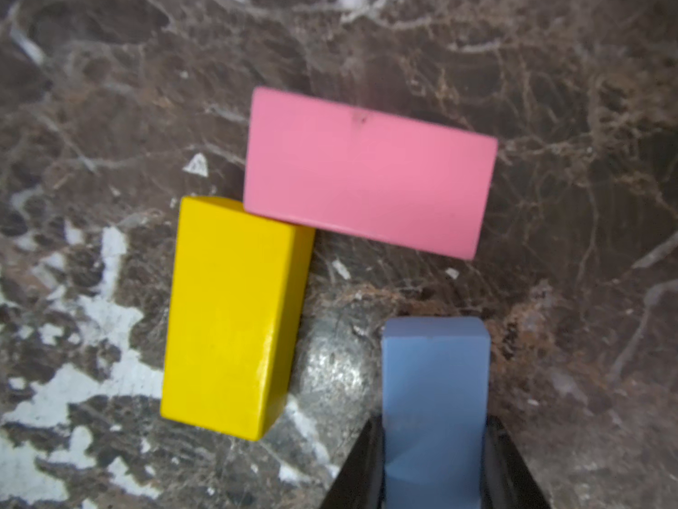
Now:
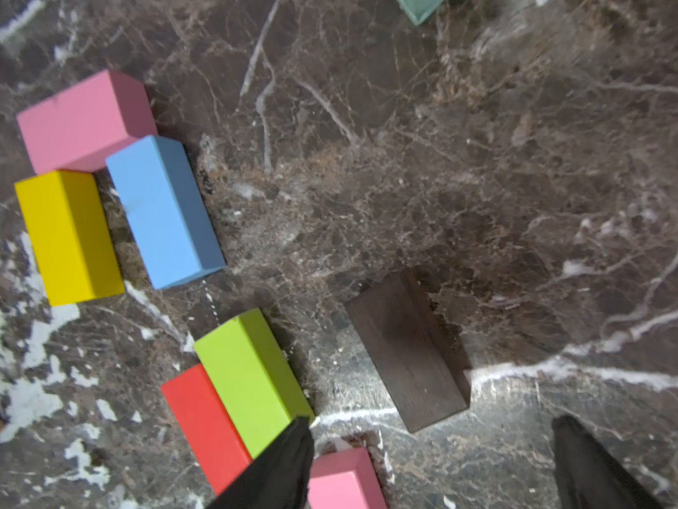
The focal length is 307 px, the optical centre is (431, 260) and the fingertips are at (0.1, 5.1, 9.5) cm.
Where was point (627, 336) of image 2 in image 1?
out of view
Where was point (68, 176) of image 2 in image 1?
[299, 242]
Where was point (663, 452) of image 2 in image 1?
out of view
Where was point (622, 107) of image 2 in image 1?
out of view
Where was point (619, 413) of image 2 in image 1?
out of view
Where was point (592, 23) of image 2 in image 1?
out of view
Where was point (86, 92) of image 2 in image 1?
[432, 142]
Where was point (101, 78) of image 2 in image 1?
[476, 145]
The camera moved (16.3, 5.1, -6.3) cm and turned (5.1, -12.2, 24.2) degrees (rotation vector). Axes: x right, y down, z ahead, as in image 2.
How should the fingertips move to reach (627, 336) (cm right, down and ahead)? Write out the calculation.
In image 1: out of view, so can't triangulate
Estimated depth ≈ 12.4 cm
Right of the camera ≈ 7.9 cm
Down from the camera ≈ 2.9 cm
Offset = (right, down, depth) − fingertips = (7.9, 2.9, 12.4) − (0.1, 5.1, 9.5) = (7.8, -2.2, 2.9) cm
Between the fingers? no
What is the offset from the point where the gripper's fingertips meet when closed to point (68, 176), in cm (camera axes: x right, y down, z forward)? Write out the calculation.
In image 1: (299, 242)
Lens distortion: small
Without the rotation = (299, 242) rotated by (-5.1, 12.2, -24.2) degrees = (378, 308)
Shift in x = 378 − 68 = 310 px
Pixels from centre = 378 − 431 = -53 px
Depth = (focal length × move right − pixels from centre × move ahead) ÷ shift = (307 × 16.3 − (-53) × (-6.3)) ÷ 310 = (5004.1 − 333.9) ÷ 310 = 4670.2 ÷ 310 = 15.1 cm
Right of the camera ≈ -17.9 cm
Down from the camera ≈ -3.9 cm
Offset = (right, down, depth) − fingertips = (-17.9, -3.9, 15.1) − (0.1, 5.1, 9.5) = (-18.0, -9.0, 5.6) cm
Between the fingers? no
